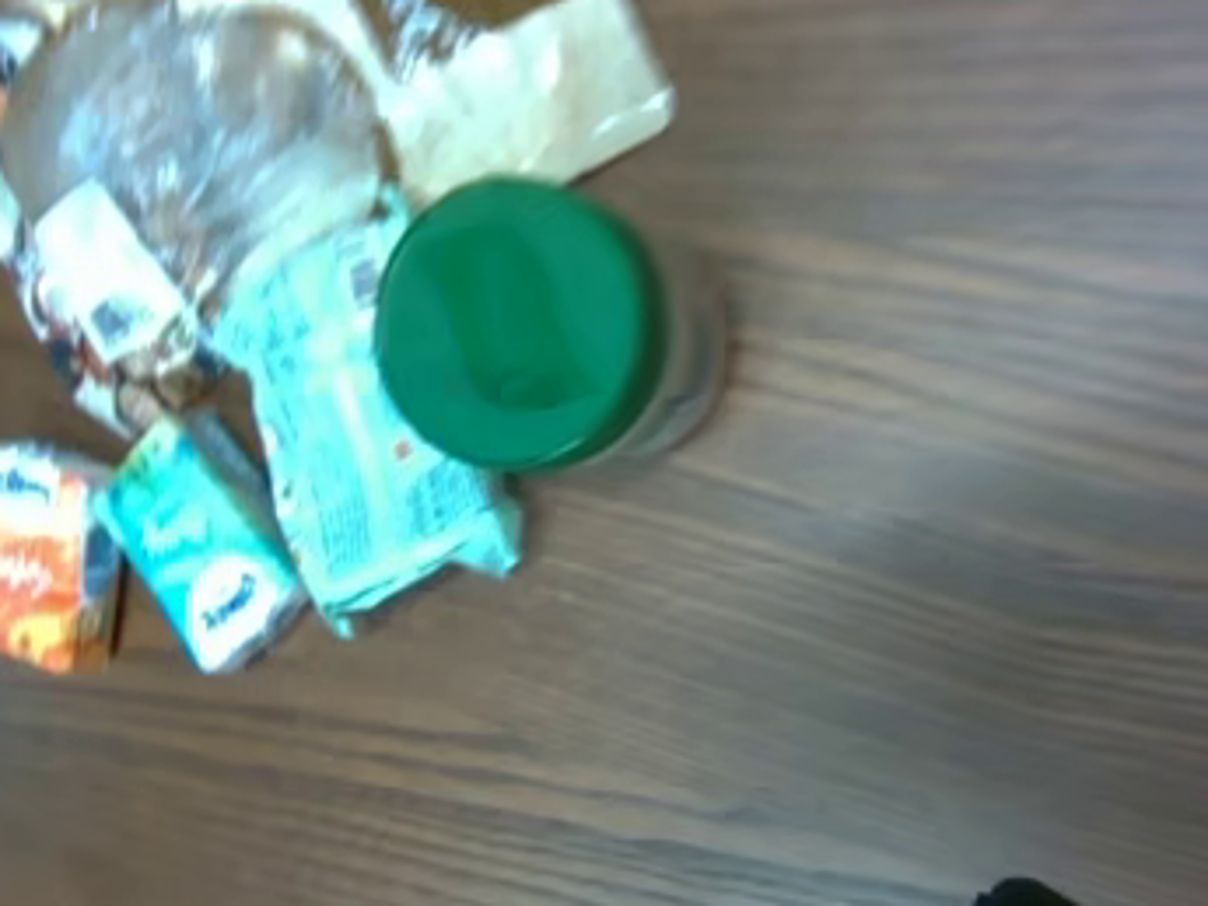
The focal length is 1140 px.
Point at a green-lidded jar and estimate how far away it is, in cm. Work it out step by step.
Location: (516, 320)
Opposite edges: (549, 187), (549, 470)
Size in pixels = 470 - 187 = 283 px
Real size ≈ 6.2 cm
Distance = focal length · real size / size in pixels = 1140 · 6.2 / 283 = 25.0 cm
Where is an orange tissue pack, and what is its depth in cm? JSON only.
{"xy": [36, 557], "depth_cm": 40.3}
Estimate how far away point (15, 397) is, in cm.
43.7
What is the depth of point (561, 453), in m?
0.251
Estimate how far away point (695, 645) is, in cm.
32.7
